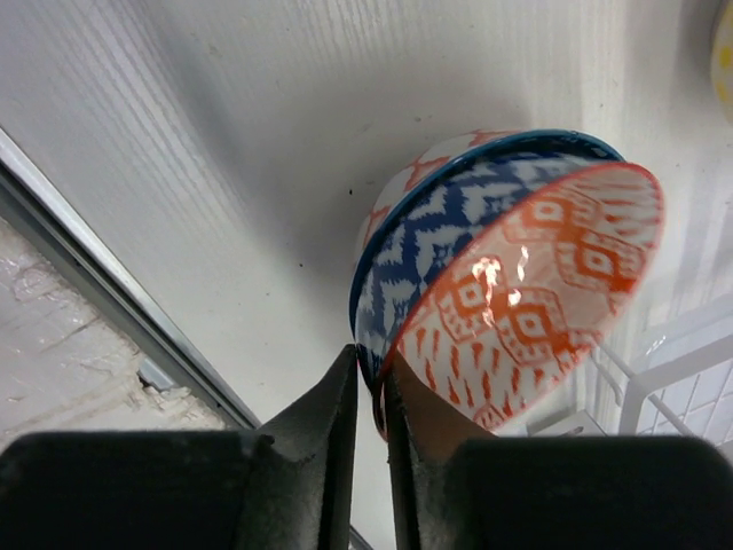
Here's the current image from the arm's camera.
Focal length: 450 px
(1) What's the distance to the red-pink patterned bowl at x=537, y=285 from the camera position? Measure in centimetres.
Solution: 19.1 centimetres
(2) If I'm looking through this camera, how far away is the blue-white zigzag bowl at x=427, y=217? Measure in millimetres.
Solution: 123 millimetres
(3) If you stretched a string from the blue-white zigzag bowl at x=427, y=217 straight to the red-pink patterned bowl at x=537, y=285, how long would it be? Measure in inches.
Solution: 3.5 inches
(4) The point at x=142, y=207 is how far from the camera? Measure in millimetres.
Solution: 168 millimetres
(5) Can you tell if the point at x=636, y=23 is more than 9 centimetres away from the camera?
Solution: yes
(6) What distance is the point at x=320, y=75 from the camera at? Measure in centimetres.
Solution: 15.7 centimetres
